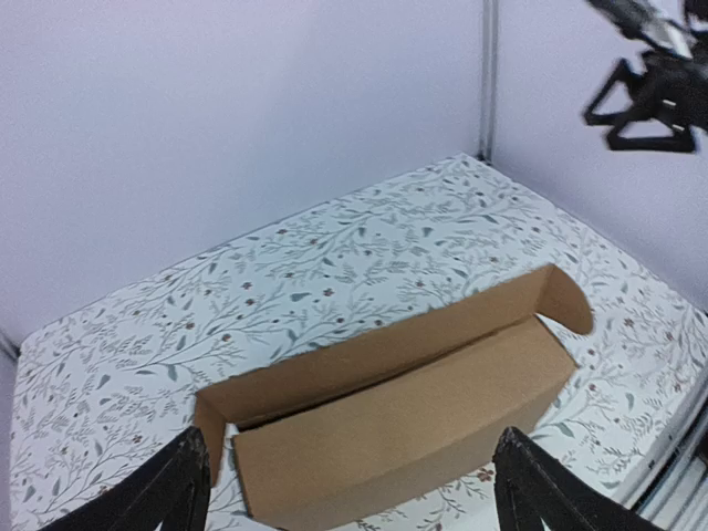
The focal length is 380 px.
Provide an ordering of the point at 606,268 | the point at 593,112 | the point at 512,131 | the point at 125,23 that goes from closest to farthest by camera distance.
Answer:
the point at 593,112
the point at 125,23
the point at 606,268
the point at 512,131

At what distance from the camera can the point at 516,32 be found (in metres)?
0.65

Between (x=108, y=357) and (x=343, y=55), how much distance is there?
662 mm

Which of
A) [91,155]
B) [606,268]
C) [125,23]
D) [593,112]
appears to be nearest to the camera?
[593,112]

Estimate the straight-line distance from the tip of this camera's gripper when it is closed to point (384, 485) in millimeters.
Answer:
183

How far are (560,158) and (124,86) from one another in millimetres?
837

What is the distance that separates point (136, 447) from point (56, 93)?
20.71 inches

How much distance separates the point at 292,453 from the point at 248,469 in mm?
33

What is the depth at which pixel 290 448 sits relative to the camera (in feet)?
0.74

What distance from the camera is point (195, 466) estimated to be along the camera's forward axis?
8.2cm

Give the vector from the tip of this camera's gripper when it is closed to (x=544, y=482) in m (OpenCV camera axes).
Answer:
(0.041, -0.005, -0.029)

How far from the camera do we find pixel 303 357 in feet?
0.73

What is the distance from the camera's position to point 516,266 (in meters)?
0.58

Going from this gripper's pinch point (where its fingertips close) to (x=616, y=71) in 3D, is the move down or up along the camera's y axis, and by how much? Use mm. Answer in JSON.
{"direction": "up", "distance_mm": 229}

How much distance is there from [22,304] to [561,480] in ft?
2.75

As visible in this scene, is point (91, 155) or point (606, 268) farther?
point (606, 268)

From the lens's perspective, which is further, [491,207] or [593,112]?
[491,207]

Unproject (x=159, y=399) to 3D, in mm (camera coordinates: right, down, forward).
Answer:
(-270, 198, 462)

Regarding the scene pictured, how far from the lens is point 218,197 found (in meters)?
0.66

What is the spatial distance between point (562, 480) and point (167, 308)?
0.64 meters

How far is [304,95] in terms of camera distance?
62.6 cm

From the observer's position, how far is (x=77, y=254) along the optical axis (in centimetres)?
56.4

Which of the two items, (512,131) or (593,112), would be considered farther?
(512,131)

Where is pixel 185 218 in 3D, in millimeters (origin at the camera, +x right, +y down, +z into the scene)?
(-303, -75, 643)

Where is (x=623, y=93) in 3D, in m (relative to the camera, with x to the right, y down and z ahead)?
(0.485, -0.295, 0.505)

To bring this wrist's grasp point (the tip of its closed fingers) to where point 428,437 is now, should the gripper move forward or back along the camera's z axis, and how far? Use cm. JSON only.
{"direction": "forward", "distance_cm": 13.4}

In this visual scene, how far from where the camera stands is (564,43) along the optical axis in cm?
56.7
